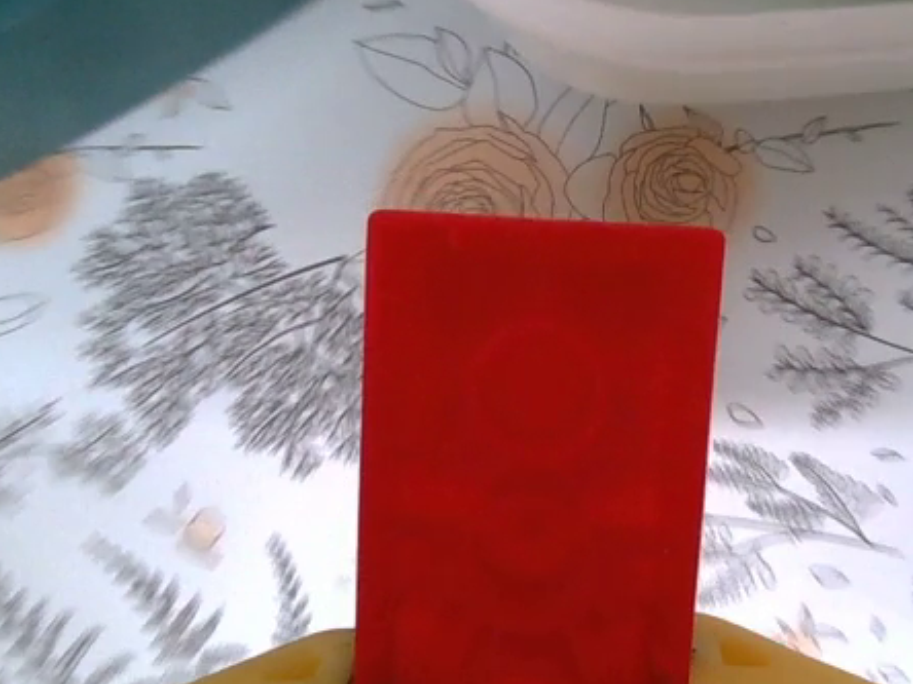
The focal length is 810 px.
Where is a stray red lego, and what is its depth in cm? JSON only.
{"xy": [539, 356], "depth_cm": 6.6}
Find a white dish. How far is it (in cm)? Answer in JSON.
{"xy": [872, 23], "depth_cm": 9.4}
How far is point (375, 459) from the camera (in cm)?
6.6
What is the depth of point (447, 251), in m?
0.07
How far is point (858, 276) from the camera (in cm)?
16.0
